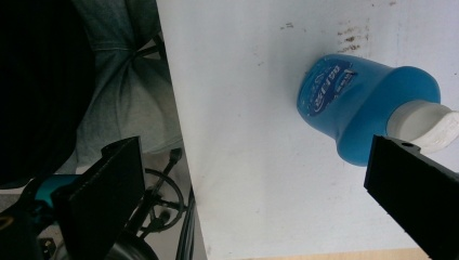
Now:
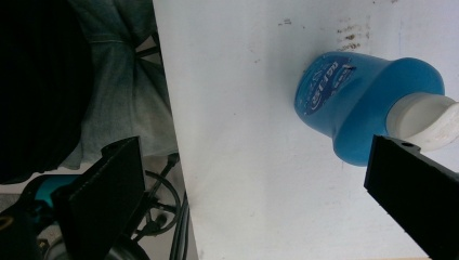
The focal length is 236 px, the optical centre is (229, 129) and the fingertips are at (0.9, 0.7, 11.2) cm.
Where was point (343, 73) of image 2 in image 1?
[345, 78]
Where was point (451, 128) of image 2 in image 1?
[447, 134]
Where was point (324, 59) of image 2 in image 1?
[325, 61]
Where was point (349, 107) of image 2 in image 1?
[351, 112]
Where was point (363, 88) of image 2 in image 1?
[365, 94]
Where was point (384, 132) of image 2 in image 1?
[385, 134]
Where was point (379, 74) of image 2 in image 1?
[380, 81]
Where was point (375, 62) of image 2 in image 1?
[376, 68]
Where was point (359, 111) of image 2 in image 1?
[361, 116]
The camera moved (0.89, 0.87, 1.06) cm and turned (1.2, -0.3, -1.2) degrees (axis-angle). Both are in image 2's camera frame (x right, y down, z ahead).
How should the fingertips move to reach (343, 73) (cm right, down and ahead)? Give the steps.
Match in image 1: (345, 78)
Lens distortion: small
Without the rotation = (345, 78) rotated by (-1.2, 0.3, 1.2) degrees = (347, 85)
Shift in y = 85 - 73 = 12 px
Pixels from centre = 85 - 129 = -44 px
Depth = (focal length * move down - pixels from centre * move ahead) / shift = (236 * 0.87 - (-44) * 1.06) / 12 = (205.32 - (-46.64)) / 12 = 251.96 / 12 = 21.0 cm
Right of the camera: about 10.3 cm
Down from the camera: about -5.0 cm
From the fingertips = (right, down, depth) - fingertips = (10.3, -5.0, 21.0) - (0.9, 0.7, 11.2) = (9.4, -5.7, 9.8) cm
Would closing now pinch that exact spot? no
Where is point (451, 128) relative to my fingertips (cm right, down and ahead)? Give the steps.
Match in image 1: (447, 134)
Lens distortion: small
Without the rotation = (447, 134) rotated by (-1.2, 0.3, 1.2) degrees = (449, 144)
Shift in y = 144 - 128 = 16 px
Pixels from centre = 144 - 129 = 15 px
Depth = (focal length * move down - pixels from centre * move ahead) / shift = (236 * 0.87 - 15 * 1.06) / 16 = (205.32 - 15.9) / 16 = 189.42 / 16 = 11.8 cm
Right of the camera = (x - centre x) * depth / focal length = (451 - 229) * 11.8 / 236 = 11.1 cm
Down from the camera = (y - centre y) * depth / focal length = (128 - 129) * 11.8 / 236 = -0.1 cm
From the fingertips = (right, down, depth) - fingertips = (11.1, -0.1, 11.8) - (0.9, 0.7, 11.2) = (10.2, -0.8, 0.6) cm
Would closing now pinch that exact spot? no
